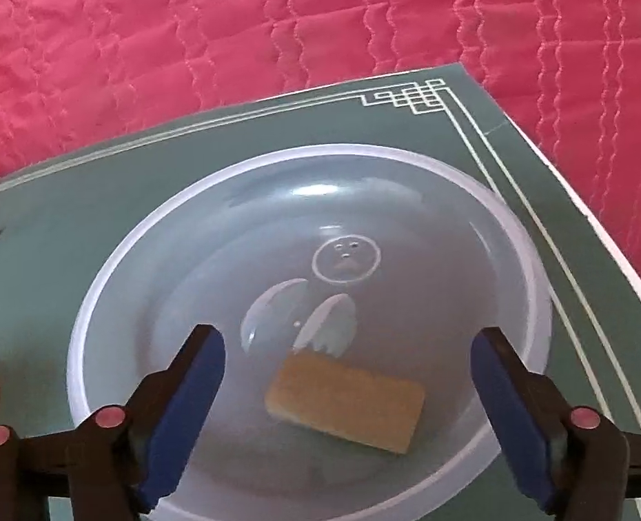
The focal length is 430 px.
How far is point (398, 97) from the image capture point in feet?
1.202

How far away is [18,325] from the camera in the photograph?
0.250 metres

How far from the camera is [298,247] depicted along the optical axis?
0.802 feet

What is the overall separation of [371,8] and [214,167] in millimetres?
228

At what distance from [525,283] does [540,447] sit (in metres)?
0.105

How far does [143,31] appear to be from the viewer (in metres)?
0.377

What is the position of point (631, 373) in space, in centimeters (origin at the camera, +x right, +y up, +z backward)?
(13.6, -5.5, -14.7)

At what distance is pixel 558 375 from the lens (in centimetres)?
15.9

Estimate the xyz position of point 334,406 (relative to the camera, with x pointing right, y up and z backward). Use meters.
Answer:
(0.005, -0.058, -0.160)

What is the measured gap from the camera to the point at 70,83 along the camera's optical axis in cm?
40.3

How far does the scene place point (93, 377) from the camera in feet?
0.562

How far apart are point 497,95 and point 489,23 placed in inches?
3.37

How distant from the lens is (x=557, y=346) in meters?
0.169

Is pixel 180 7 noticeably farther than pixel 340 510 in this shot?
Yes

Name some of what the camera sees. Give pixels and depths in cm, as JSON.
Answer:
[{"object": "bowl", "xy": [117, 304], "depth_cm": 21.2}]

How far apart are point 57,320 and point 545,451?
0.285 m

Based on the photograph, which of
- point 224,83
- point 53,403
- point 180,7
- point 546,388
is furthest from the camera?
point 224,83

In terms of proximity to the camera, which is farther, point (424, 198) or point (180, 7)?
point (180, 7)
